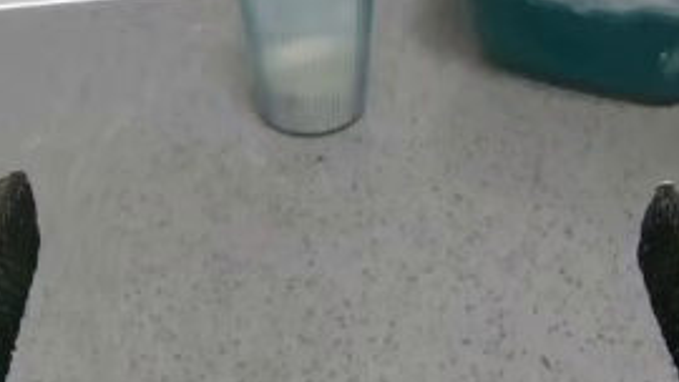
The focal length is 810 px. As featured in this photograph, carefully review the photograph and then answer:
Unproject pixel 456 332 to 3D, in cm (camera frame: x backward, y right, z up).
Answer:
(-40.1, 5.6, -7.0)

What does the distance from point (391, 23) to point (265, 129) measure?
153 mm

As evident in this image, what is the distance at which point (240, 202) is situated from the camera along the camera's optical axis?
0.48 m

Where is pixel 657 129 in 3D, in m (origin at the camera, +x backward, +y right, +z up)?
(-0.516, 0.192, 0.037)

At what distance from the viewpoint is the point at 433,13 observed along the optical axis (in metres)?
0.64

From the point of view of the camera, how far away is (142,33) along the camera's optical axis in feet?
2.08

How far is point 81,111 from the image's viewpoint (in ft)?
1.82

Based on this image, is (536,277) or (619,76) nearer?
(536,277)

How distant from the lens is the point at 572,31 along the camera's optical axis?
500 mm

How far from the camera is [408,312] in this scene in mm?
412

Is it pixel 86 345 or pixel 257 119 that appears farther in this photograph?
pixel 257 119

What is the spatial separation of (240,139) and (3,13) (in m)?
0.29

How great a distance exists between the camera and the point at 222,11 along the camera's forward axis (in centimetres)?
65.3

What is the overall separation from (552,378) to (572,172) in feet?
0.50

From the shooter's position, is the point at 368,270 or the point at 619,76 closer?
the point at 368,270

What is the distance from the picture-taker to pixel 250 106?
553mm

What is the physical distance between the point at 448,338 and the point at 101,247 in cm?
20.0

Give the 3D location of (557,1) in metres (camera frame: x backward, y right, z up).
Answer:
(-0.489, 0.124, 0.109)

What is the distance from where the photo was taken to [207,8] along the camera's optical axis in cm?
65.7

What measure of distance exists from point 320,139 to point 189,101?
10.3 centimetres

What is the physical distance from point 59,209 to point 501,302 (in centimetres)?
26.3
